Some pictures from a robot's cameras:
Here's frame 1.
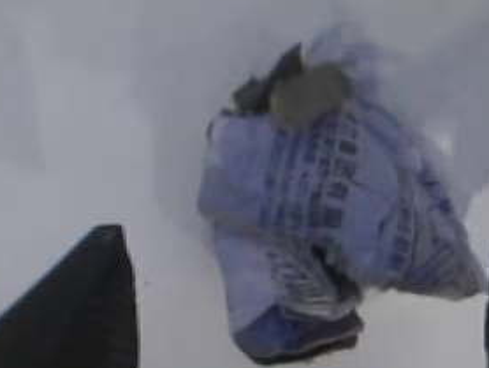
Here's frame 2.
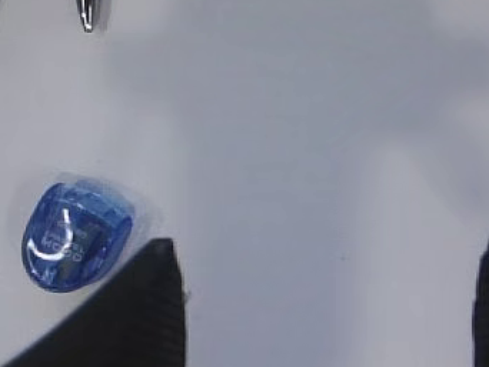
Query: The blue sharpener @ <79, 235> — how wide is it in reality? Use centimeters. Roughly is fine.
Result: roughly 4 centimeters
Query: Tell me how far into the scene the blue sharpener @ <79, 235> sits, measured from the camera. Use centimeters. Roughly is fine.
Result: That's 28 centimeters.
